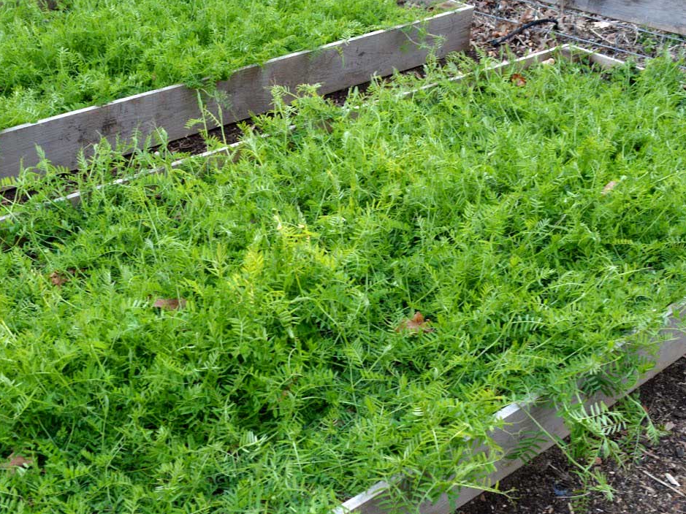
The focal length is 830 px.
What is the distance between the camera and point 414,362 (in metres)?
2.91

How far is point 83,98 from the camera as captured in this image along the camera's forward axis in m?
4.43

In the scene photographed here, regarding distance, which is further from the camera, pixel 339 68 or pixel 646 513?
pixel 339 68

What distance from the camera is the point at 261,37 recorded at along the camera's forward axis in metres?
4.91

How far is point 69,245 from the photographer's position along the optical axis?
3.43 metres

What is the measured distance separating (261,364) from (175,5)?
3.41m

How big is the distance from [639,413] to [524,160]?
1262 mm

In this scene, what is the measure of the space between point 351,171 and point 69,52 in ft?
6.66

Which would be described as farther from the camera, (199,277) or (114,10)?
(114,10)

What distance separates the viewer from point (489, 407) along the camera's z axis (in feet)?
8.70

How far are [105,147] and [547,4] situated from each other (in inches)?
132

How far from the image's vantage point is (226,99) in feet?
15.4

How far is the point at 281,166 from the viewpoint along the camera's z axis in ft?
12.7

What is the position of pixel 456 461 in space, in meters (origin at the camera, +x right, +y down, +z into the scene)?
(0.34, 0.62, 2.51)

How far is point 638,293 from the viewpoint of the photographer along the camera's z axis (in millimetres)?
3174

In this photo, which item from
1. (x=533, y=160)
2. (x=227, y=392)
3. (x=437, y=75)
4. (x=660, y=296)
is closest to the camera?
(x=227, y=392)

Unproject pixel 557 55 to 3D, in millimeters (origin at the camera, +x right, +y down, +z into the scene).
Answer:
(1279, -1203, 5149)

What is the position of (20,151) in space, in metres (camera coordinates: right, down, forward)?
(-1.65, -0.54, 4.13)

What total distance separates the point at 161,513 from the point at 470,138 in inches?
101

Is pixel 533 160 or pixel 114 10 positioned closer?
pixel 533 160

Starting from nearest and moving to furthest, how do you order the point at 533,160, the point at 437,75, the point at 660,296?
the point at 660,296 → the point at 533,160 → the point at 437,75

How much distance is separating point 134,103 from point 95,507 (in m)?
2.59

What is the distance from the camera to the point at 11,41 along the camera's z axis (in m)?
4.81
